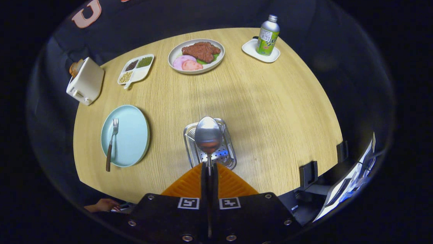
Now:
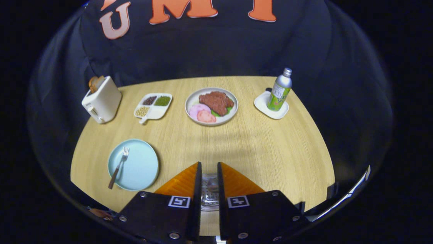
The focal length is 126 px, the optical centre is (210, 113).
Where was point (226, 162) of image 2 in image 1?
[221, 110]
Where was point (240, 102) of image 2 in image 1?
[227, 49]
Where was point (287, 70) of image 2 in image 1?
[272, 16]
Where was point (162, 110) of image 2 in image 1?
[146, 70]
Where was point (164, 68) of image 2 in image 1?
[142, 34]
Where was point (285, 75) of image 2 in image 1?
[271, 21]
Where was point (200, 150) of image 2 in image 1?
[190, 101]
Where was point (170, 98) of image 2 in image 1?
[152, 57]
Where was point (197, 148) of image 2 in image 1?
[187, 99]
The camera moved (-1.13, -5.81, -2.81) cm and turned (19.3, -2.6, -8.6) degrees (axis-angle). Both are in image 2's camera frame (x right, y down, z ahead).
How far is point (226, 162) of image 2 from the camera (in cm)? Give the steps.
Same point in image 1: (221, 110)
Lens distortion: too large to triangulate
Depth ≈ 33.3 cm
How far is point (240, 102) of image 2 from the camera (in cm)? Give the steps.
Same point in image 1: (227, 49)
Lens distortion: too large to triangulate
Depth ≈ 52.1 cm
